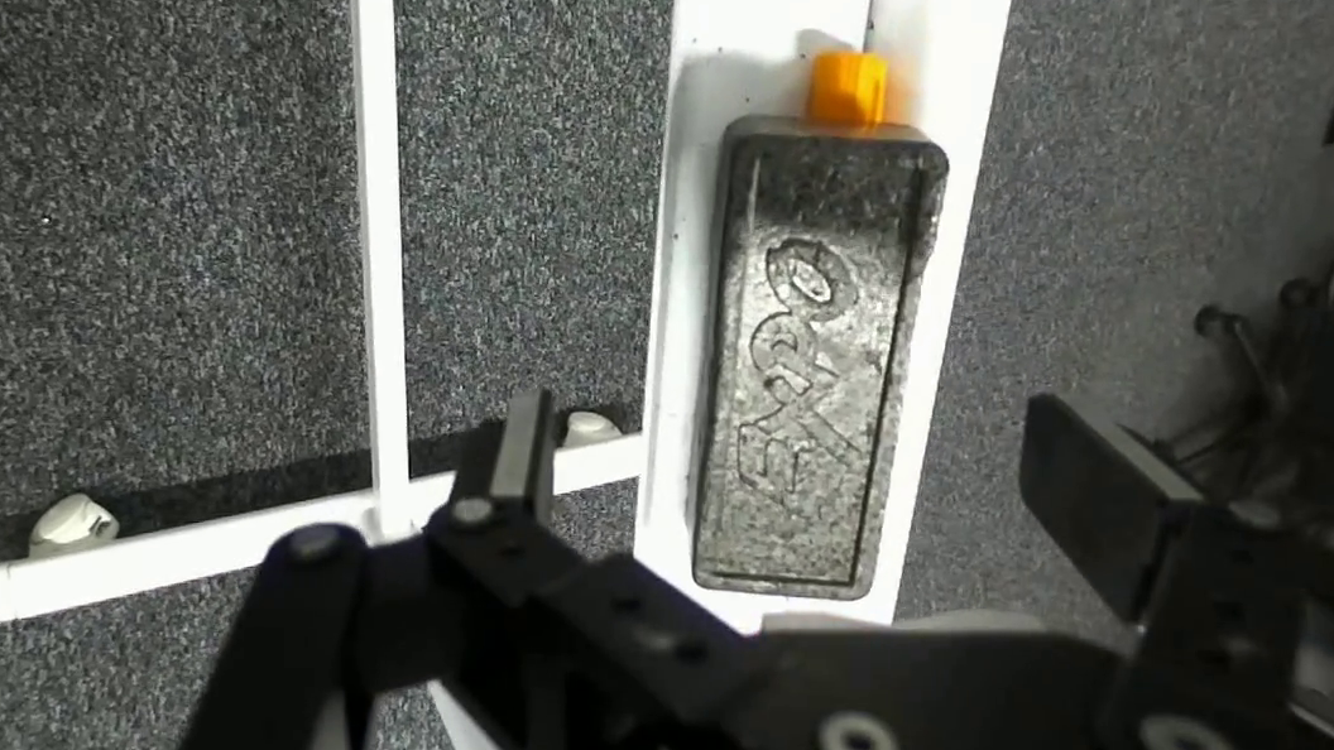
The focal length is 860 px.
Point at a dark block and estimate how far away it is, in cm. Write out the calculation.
Pixel: (833, 191)
Edge pixels: (712, 350), (905, 366)
Apparent size = √((905 - 712)² + (366 - 350)²) = 194 px
Real size ≈ 4.8 cm
Distance = focal length · real size / apparent size = 860 · 4.8 / 194 = 21.3 cm
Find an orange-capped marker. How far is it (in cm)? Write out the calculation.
Pixel: (849, 73)
Edge pixels: (812, 84), (886, 92)
Apparent size = √((886 - 812)² + (92 - 84)²) = 74 px
Real size ≈ 2.1 cm
Distance = focal length · real size / apparent size = 860 · 2.1 / 74 = 24.4 cm
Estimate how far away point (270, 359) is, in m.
0.965
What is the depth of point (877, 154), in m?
0.198
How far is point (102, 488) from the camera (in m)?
0.922
